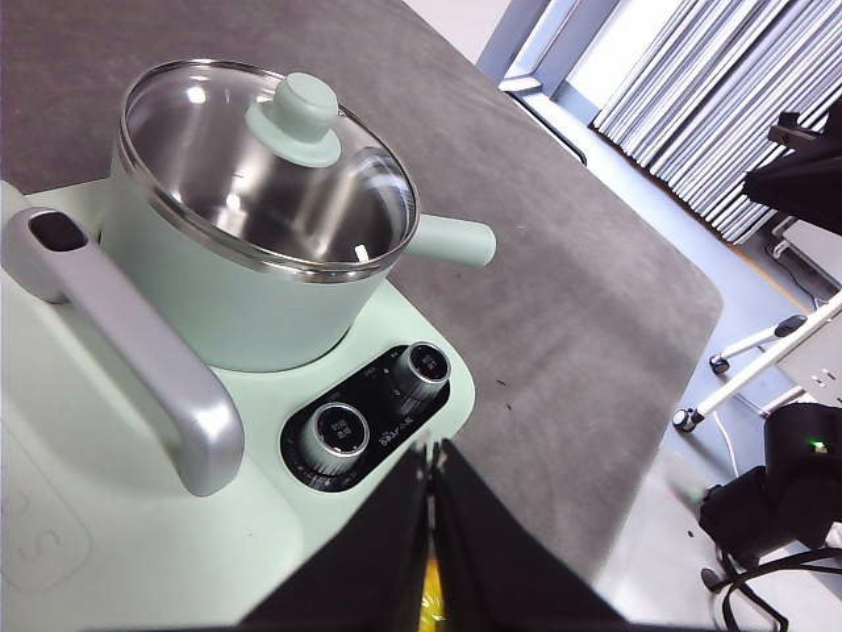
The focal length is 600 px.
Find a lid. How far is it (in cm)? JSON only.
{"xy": [246, 154], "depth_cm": 30.3}
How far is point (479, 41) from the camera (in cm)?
137.4
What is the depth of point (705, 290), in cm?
83.6
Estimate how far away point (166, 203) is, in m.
0.26
